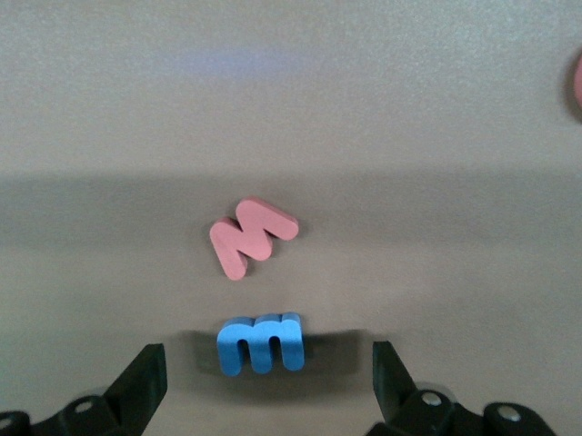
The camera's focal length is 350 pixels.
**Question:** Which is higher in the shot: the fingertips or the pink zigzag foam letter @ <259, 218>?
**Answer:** The pink zigzag foam letter @ <259, 218> is higher in the shot.

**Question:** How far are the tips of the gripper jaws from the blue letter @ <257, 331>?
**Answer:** About 1.8 centimeters from the blue letter @ <257, 331>.

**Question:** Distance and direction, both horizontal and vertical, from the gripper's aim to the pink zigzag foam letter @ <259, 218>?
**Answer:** Slide 0.2 centimeters to the left and 6.3 centimeters up.

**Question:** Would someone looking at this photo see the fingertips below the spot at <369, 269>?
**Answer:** Yes.

